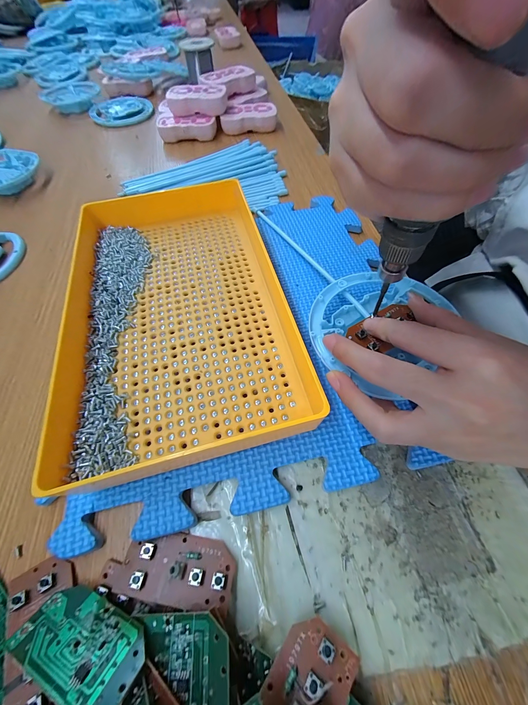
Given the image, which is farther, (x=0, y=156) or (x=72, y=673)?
(x=0, y=156)

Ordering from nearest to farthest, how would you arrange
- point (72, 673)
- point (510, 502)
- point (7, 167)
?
1. point (72, 673)
2. point (510, 502)
3. point (7, 167)

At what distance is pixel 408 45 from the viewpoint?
0.066m

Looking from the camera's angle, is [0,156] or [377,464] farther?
[0,156]

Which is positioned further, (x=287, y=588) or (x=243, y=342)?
(x=243, y=342)

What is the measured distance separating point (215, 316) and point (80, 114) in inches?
22.40

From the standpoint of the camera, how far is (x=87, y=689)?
10.0cm

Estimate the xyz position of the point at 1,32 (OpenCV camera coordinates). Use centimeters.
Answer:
(-77.2, -94.1, 75.5)

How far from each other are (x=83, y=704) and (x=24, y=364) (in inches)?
8.28

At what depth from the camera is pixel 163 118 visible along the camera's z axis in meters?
0.398

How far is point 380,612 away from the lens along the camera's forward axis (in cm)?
12.8

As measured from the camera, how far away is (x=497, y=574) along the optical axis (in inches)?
5.28

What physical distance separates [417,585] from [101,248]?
1.078ft

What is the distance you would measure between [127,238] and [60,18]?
972mm

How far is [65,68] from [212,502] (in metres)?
0.930

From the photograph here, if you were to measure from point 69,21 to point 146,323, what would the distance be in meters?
1.065

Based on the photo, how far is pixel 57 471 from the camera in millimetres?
134

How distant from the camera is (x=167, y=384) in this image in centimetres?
17.3

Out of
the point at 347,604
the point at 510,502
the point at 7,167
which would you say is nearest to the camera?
the point at 347,604

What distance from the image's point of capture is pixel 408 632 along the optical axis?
124mm

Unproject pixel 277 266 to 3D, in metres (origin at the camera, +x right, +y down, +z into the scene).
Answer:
(0.012, -0.081, 0.242)

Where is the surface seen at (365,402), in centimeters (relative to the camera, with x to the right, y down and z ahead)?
(5.6, 2.7, 14.2)

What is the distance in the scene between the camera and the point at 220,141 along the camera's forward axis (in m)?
0.405
